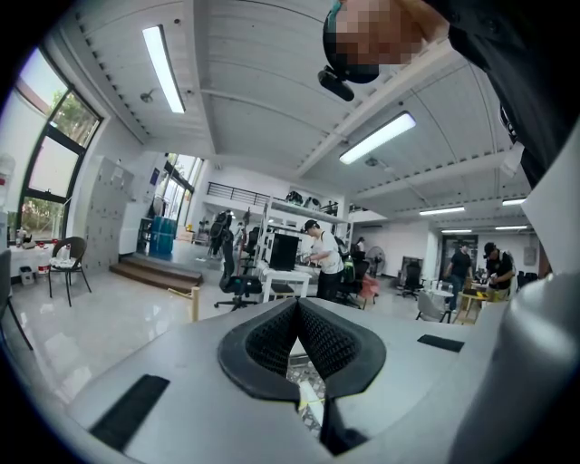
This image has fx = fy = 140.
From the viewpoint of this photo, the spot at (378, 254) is 403 cm away.
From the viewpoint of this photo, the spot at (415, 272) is 344 cm away.
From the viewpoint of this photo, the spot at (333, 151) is 226 cm away.
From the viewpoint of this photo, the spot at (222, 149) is 254 cm away.
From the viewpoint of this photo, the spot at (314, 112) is 150 cm away.
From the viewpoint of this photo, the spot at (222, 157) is 258 cm away.
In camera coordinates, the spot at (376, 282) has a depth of 286 cm.
